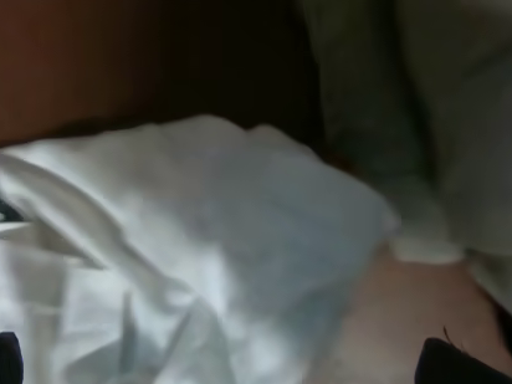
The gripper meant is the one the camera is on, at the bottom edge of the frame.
Test item: indicate whether the white cloth at pixel (168, 283) is located left or right of the gripper. Left
Would moving the gripper 1.3 inches in its pointing direction leave it still before the white cloth at pixel (168, 283)? Yes
